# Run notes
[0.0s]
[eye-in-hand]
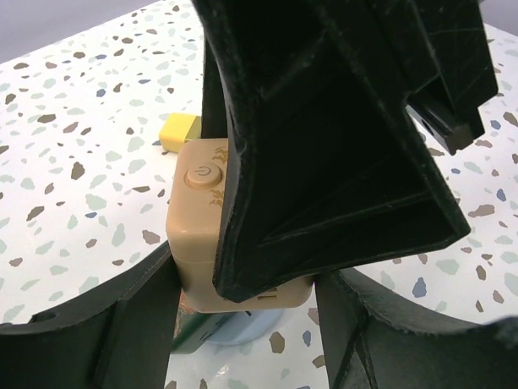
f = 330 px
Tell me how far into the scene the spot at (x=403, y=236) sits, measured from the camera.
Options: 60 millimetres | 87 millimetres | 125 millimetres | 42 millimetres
87 millimetres
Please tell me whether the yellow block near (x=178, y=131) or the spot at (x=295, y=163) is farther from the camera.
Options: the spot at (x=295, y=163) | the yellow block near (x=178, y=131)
the yellow block near (x=178, y=131)
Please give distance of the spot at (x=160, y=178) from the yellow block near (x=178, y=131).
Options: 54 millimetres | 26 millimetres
54 millimetres
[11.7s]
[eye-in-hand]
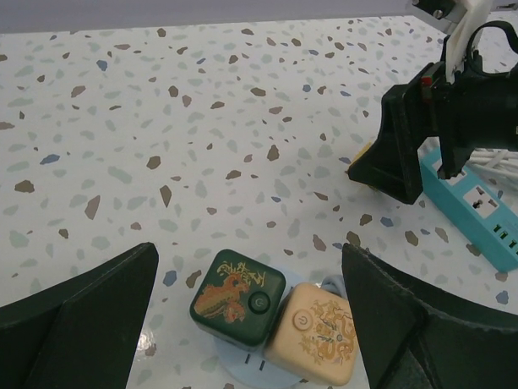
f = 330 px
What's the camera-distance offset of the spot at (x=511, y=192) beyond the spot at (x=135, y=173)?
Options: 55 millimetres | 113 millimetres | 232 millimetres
55 millimetres
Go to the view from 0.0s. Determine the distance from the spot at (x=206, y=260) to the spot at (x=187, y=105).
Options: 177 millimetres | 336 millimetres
336 millimetres
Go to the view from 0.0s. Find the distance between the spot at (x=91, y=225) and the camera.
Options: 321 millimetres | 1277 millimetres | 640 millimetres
321 millimetres
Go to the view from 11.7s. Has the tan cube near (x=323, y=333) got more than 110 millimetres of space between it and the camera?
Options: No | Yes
Yes
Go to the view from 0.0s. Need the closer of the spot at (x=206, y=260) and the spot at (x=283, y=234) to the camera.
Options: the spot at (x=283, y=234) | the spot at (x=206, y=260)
the spot at (x=283, y=234)
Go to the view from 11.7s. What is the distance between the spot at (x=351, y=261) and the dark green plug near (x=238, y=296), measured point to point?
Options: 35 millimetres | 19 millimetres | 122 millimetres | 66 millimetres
122 millimetres
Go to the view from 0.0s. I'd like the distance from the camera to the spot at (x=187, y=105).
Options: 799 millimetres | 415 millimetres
415 millimetres
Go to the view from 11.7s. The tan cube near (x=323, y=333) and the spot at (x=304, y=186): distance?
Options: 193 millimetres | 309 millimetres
193 millimetres
